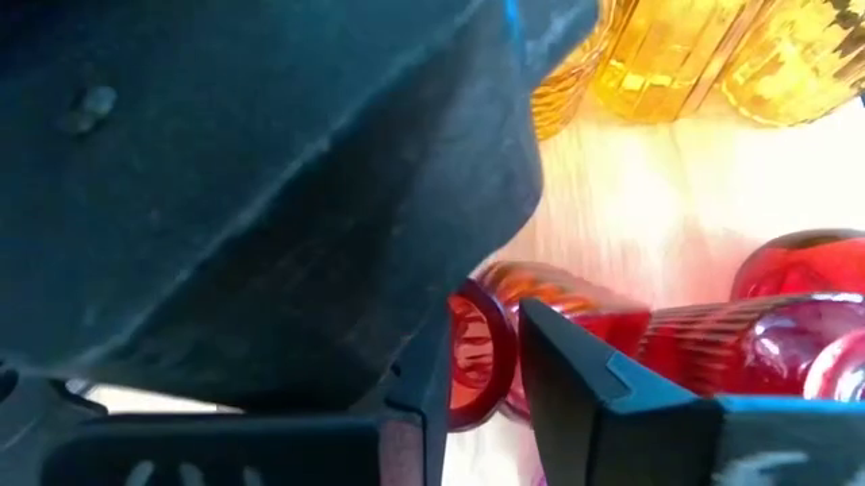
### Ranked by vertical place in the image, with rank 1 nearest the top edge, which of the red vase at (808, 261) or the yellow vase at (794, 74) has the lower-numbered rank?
the yellow vase

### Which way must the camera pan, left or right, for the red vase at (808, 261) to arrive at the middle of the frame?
right

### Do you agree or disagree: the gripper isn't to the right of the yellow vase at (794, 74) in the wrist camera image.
agree

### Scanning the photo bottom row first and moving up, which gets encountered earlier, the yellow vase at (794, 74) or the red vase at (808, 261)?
the red vase

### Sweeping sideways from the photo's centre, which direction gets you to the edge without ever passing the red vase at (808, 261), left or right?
left

